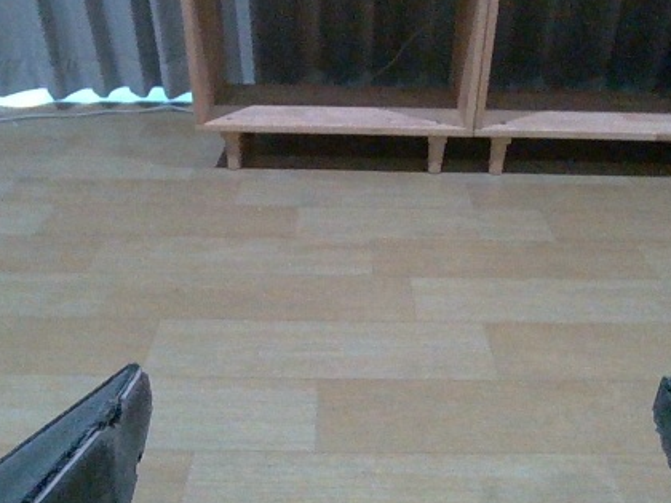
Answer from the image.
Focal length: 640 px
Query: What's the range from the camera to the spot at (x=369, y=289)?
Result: About 1035 millimeters from the camera.
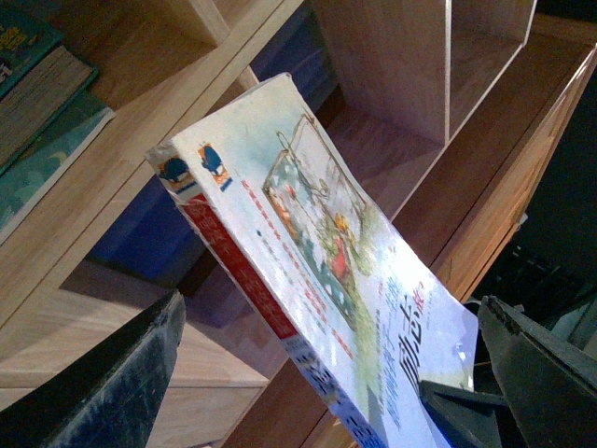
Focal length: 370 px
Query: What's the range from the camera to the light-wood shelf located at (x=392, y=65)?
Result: About 721 millimeters from the camera.
